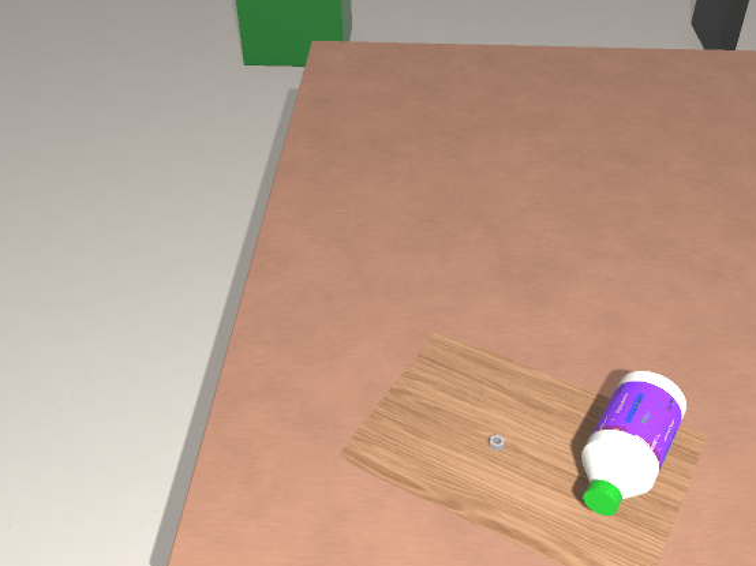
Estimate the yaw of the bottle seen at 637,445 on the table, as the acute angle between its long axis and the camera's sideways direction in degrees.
Approx. 58°
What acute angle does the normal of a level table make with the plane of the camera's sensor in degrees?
Approx. 40°
